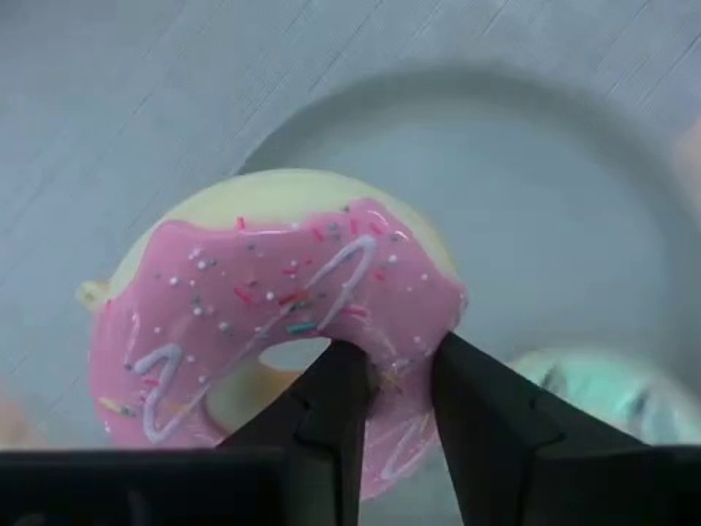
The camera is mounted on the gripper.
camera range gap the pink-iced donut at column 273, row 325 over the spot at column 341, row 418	2.4 cm
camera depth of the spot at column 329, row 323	9.1 cm
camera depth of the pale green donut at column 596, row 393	15.6 cm
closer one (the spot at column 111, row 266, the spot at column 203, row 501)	the spot at column 203, row 501
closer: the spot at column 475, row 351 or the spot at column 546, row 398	the spot at column 546, row 398
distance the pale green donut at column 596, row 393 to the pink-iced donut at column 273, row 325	12.1 cm
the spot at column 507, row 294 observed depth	18.9 cm
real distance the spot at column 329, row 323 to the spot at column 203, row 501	5.6 cm
